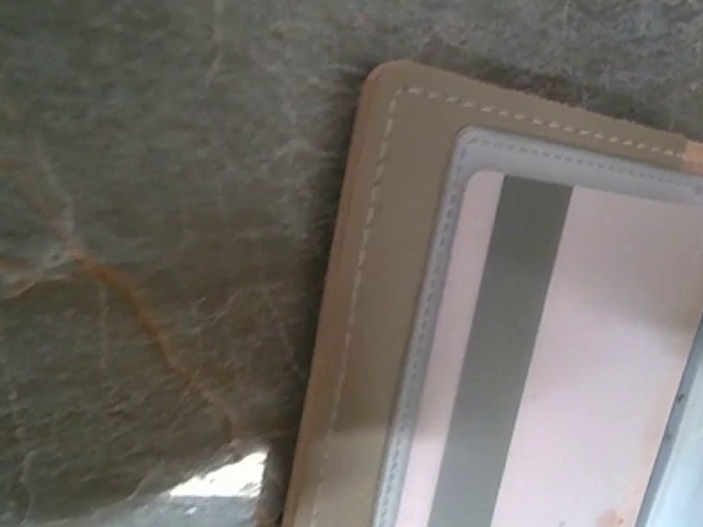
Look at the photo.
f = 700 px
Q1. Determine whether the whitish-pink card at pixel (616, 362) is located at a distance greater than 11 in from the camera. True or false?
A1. False.

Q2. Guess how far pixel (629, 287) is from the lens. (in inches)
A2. 4.6 in.

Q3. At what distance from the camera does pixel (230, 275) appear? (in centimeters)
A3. 9.7 cm.

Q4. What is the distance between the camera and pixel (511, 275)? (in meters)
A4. 0.107 m.

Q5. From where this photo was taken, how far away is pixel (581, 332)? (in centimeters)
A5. 11.5 cm.

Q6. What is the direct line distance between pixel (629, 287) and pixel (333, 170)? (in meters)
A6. 0.056 m.

